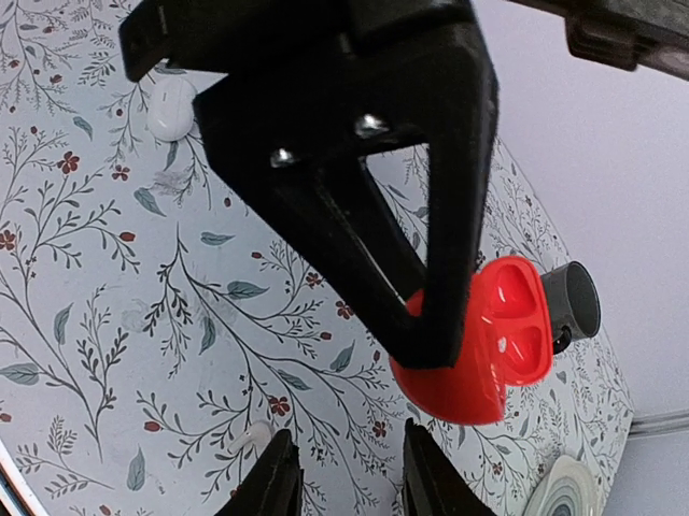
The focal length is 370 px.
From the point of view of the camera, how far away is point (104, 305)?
8.19 inches

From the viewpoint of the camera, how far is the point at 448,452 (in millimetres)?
299

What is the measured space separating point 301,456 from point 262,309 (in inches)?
4.48

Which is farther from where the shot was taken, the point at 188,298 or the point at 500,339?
the point at 188,298

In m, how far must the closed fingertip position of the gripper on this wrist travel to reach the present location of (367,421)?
0.20

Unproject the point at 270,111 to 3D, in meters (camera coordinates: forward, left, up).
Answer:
(0.068, 0.015, 0.029)

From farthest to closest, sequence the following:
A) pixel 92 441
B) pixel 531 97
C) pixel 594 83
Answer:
pixel 531 97 → pixel 594 83 → pixel 92 441

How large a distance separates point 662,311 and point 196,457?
0.67m

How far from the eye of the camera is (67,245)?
206mm

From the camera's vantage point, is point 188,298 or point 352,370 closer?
point 188,298

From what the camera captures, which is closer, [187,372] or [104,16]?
[187,372]

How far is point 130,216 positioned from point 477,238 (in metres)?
0.25

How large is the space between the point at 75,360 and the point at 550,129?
63.3 centimetres

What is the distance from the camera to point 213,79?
314 millimetres

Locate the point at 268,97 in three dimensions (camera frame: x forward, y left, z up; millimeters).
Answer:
(67, 15, 31)

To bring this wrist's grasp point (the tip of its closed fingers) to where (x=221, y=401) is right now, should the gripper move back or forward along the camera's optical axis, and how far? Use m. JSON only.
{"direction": "forward", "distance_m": 0.133}

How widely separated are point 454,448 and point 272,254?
245mm

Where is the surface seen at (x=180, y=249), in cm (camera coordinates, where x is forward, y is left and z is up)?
(24.9, 12.0, 0.4)

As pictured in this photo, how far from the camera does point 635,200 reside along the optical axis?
42.8cm

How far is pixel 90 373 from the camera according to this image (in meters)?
0.19

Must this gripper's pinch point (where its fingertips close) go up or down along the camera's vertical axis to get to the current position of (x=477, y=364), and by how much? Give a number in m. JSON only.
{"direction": "up", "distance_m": 0.023}

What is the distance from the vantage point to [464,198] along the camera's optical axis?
6.8 cm

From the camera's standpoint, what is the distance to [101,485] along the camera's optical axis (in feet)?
0.54

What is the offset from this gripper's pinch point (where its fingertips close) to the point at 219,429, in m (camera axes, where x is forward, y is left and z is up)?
(0.125, 0.087, -0.066)

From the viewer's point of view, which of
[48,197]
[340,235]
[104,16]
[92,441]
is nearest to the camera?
[340,235]

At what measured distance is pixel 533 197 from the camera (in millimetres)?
543

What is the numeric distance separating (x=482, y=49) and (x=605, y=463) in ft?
2.19
